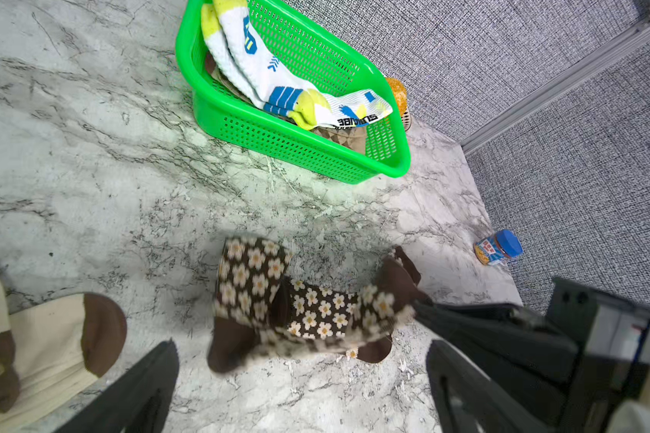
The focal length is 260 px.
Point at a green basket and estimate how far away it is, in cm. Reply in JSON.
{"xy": [319, 58], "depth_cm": 48.9}
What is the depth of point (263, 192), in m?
0.37
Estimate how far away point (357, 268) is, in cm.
40.3
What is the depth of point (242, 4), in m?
0.33
